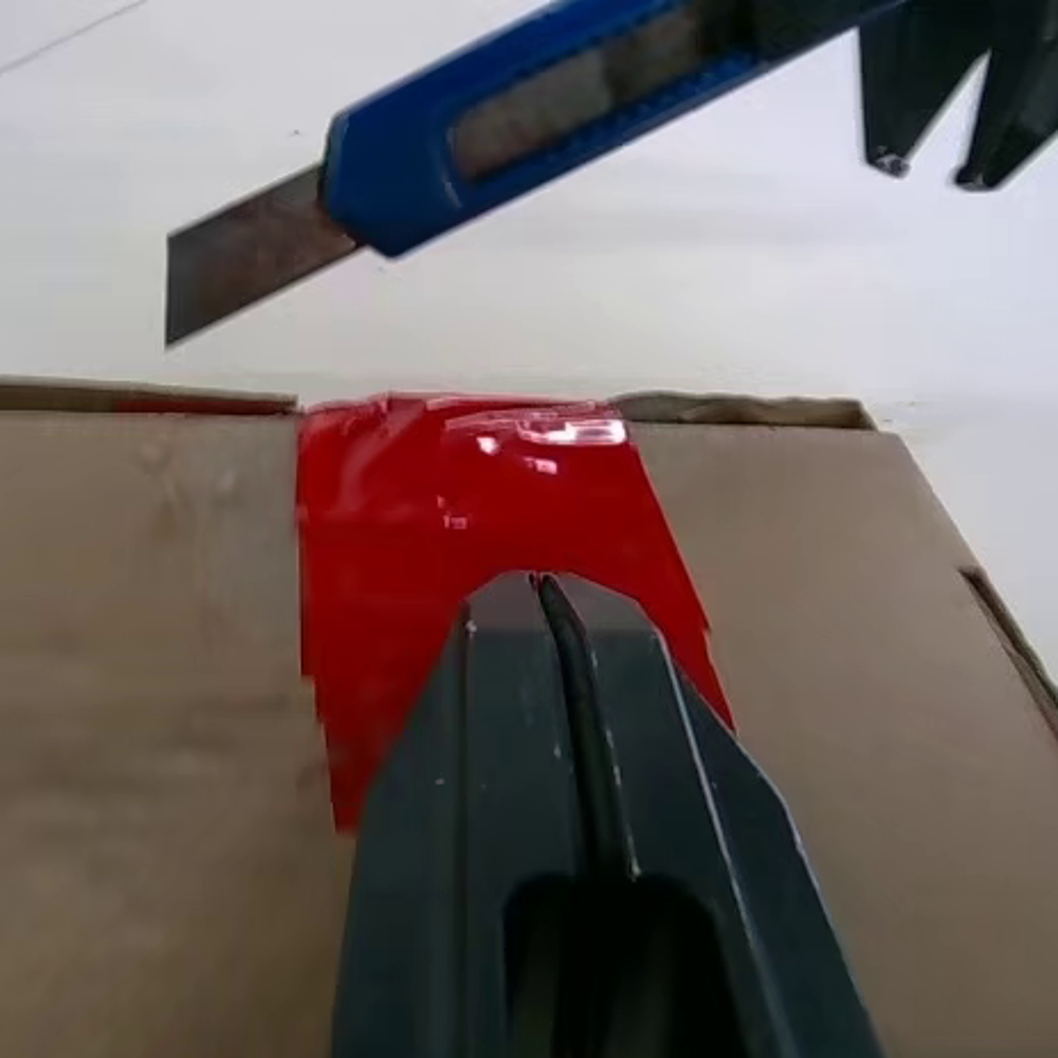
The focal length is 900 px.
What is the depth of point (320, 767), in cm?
9.3
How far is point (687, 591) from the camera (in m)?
0.112
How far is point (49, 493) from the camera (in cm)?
10.7
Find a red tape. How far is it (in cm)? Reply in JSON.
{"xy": [477, 536], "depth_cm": 10.8}
